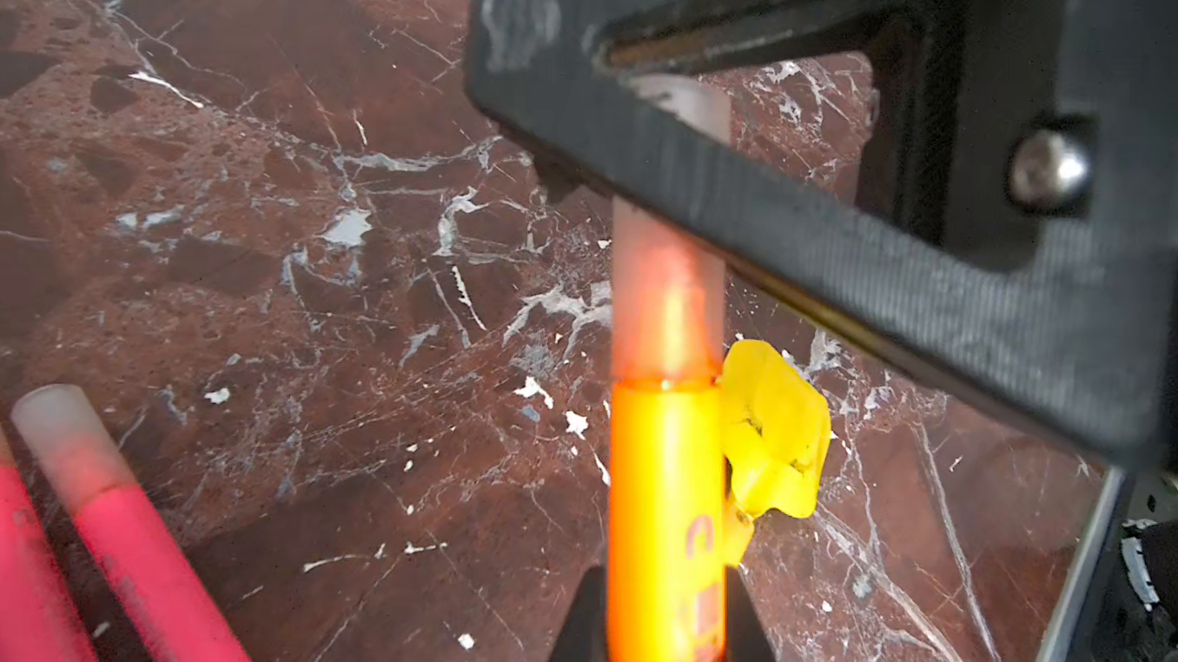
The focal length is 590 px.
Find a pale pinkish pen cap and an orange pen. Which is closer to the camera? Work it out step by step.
Pale pinkish pen cap: at (56, 423), depth ≈ 16.7 cm
Orange pen: at (665, 567), depth ≈ 6.7 cm
Compare the depths: 6.7 < 16.7
Closer: orange pen
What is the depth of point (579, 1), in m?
0.066
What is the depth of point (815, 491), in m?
0.268
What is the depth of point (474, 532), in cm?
21.3
